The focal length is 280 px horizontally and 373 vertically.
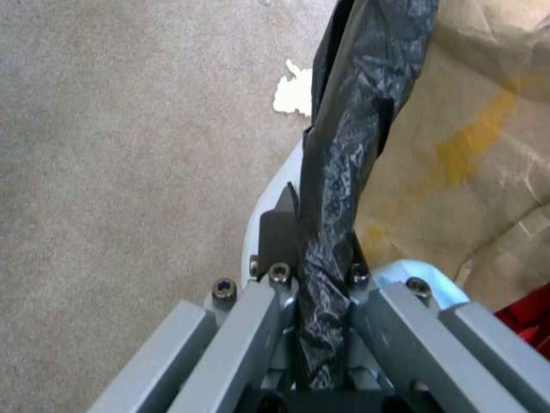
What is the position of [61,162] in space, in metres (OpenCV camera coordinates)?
(-0.281, -0.043, 0.366)

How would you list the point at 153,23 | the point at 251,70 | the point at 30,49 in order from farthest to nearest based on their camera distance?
the point at 251,70 > the point at 153,23 > the point at 30,49

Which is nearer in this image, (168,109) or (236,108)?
(168,109)

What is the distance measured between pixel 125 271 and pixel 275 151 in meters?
0.295

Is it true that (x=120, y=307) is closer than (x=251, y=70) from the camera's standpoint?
Yes

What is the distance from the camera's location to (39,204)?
35.1 cm

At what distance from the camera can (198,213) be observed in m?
0.449

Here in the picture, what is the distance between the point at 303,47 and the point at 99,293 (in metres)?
0.498

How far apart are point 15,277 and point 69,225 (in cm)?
6.9

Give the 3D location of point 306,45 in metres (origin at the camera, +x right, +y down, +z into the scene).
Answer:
(0.069, -0.255, 0.593)

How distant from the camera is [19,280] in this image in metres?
0.335

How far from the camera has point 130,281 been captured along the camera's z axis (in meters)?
0.393

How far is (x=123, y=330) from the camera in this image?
1.257 feet

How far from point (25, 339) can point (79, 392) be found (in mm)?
79

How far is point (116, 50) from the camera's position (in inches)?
16.23

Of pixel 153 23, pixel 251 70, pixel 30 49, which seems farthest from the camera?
pixel 251 70

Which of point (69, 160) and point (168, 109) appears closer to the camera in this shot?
point (69, 160)

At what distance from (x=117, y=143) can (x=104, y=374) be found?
0.237 m

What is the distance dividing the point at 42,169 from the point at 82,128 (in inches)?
2.44

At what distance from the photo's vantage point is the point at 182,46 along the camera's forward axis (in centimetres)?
46.2

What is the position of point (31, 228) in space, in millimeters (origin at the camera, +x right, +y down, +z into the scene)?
(-302, 21, 345)

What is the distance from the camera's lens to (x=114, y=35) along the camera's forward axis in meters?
0.413

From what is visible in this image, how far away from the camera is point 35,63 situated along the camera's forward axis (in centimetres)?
36.3
